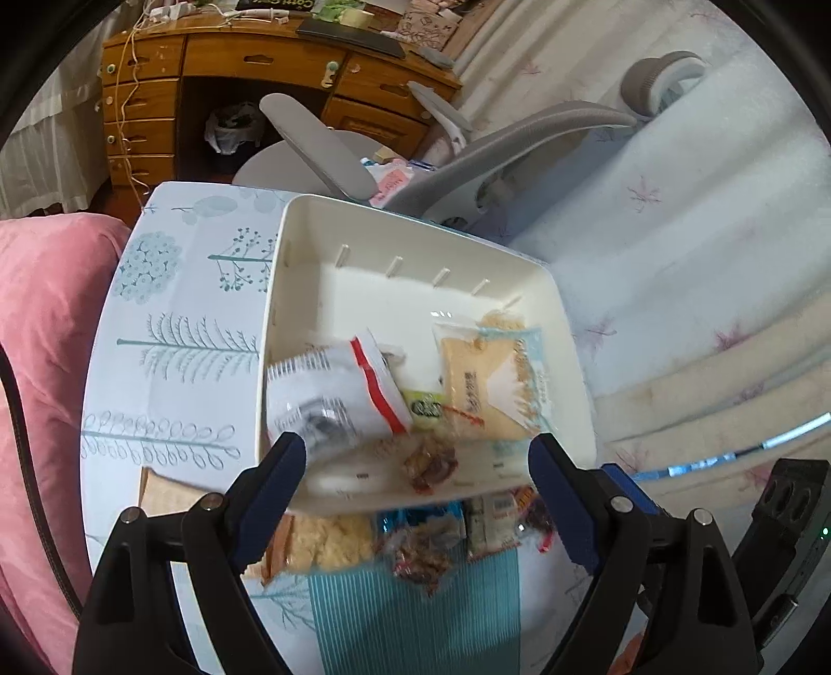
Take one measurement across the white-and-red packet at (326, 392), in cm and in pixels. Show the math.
Actual size ~ 6.9 cm
Edges: (310, 350), (348, 450)
Size in pixels = sqrt((348 - 310)**2 + (450 - 350)**2) = 107 px
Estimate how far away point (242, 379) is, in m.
0.248
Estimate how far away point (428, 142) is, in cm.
87.9
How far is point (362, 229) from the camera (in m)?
0.288
